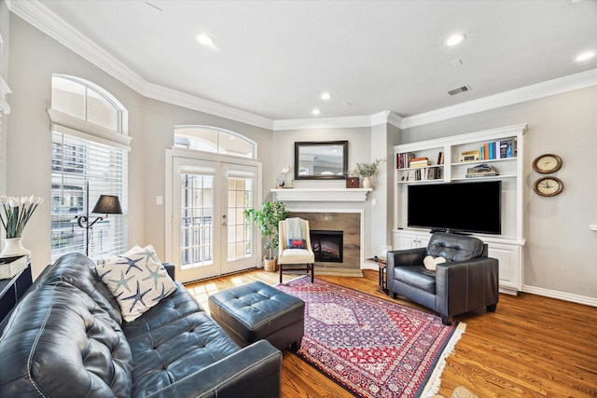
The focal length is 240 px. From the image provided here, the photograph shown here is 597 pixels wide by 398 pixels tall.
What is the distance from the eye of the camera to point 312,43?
234cm

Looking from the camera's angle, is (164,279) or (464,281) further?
(464,281)

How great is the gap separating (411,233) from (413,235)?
0.04 meters

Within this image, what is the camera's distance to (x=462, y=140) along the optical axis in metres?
3.55

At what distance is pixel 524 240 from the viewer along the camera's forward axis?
3207 millimetres

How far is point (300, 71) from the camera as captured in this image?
285 cm

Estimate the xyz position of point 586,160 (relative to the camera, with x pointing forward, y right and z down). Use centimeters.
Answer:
(289, 348, -46)

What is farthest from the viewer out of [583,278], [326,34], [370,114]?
[370,114]

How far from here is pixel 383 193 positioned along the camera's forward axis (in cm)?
418

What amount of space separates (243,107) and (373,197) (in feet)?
8.89

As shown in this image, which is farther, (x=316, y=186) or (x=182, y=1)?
(x=316, y=186)

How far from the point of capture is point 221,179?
12.9ft

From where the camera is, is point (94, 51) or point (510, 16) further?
point (94, 51)

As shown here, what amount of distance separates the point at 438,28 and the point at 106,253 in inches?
159

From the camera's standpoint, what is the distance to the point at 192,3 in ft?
6.10

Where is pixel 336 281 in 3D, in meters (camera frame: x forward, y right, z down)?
(3.69, 0.58, 1.28)

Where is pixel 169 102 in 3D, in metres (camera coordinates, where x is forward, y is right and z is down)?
(3.39, -1.83, -1.36)

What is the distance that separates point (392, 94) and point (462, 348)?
3124mm

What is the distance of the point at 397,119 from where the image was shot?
4.32 m

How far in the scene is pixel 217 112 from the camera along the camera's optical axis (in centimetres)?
388

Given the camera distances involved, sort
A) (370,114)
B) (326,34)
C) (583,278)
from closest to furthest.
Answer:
1. (326,34)
2. (583,278)
3. (370,114)

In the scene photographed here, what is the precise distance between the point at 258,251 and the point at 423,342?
2980mm

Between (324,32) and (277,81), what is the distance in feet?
3.40
